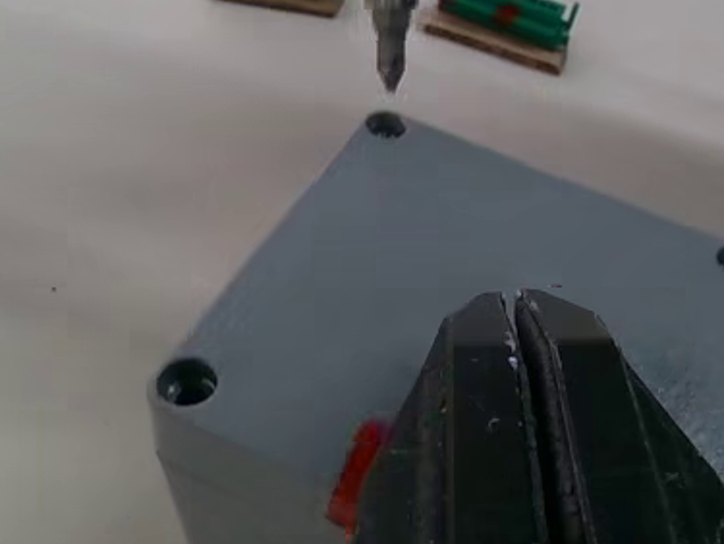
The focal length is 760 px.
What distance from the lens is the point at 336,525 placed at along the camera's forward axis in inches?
4.20

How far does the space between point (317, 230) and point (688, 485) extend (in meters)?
0.08

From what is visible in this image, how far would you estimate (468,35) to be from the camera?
0.27m

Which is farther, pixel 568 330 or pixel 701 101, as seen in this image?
pixel 701 101

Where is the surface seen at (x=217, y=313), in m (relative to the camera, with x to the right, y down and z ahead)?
(-0.021, 0.006, 0.117)

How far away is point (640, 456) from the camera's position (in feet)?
0.20

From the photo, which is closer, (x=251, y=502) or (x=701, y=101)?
(x=251, y=502)

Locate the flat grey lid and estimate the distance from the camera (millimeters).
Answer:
(535,238), 132 millimeters

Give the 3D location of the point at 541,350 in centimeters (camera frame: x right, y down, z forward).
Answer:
(1.8, 0.8, 7.6)

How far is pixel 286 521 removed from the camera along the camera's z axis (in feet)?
0.37

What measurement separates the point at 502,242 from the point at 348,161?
0.109 feet

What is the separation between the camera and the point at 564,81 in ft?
0.87

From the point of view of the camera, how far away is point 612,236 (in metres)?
0.13

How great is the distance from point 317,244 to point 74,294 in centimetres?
8.0

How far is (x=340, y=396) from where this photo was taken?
109 mm

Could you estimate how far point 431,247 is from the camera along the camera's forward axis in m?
0.13

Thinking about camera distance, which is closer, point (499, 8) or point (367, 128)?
point (367, 128)

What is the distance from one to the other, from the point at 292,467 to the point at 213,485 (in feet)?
0.07
